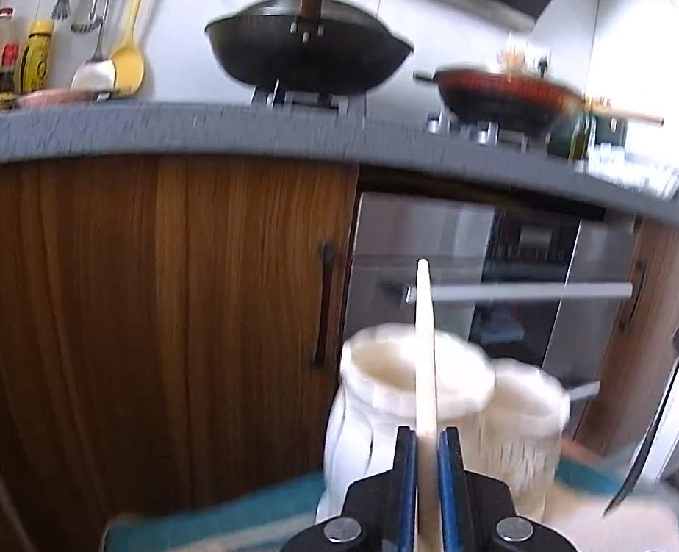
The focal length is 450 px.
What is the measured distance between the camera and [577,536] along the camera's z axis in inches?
11.09

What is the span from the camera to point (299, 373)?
21.12 inches

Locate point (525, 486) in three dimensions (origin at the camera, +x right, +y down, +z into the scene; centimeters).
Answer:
(11.8, 13.6, 25.3)

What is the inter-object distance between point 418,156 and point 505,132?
18.84 inches

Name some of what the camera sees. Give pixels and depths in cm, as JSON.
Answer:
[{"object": "quilted cloth", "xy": [195, 521], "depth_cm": 28.1}]

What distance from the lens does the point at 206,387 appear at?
1.615ft

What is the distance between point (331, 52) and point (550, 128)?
0.509 meters

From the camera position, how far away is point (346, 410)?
0.760ft

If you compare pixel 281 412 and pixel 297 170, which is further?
pixel 281 412

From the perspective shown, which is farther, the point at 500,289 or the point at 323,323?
the point at 500,289

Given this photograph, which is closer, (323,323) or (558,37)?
(323,323)

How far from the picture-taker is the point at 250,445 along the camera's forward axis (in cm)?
53.8

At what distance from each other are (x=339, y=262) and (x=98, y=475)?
39.6cm

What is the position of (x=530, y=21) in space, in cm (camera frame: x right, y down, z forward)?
(48.7, -73.4, 104.5)

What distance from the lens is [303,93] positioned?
707 mm

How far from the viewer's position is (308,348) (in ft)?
1.745

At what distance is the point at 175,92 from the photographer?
2.855ft

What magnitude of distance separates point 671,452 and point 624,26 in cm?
136.5
